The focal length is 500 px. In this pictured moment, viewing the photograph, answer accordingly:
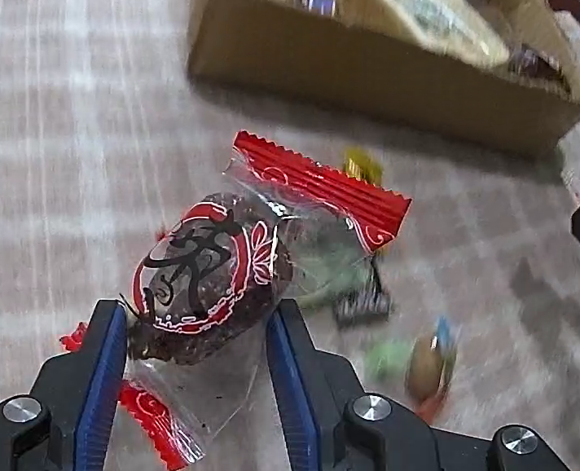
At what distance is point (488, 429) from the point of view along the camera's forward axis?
0.691ft

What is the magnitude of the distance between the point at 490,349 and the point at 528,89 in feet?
0.45

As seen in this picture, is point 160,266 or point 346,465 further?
point 160,266

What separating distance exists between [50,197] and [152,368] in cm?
10.1

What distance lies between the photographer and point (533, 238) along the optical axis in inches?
11.05

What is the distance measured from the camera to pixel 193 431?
4.88 inches

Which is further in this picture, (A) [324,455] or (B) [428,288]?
(B) [428,288]

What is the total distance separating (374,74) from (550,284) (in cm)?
15.9

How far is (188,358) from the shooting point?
0.397 feet

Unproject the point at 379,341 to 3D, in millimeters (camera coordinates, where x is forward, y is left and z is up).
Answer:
(210, -39, -45)

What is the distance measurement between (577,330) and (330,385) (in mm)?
237

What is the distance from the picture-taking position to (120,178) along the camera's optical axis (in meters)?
0.20

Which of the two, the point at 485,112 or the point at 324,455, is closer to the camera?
the point at 324,455

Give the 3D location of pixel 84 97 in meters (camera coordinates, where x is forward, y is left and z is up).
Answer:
(0.211, 0.094, 0.063)

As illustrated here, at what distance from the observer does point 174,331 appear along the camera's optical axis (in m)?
0.11

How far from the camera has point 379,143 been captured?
0.873 feet

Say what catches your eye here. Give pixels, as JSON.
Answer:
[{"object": "red-printed clear snack packet", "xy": [206, 286]}]

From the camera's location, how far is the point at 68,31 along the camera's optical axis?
0.736 feet
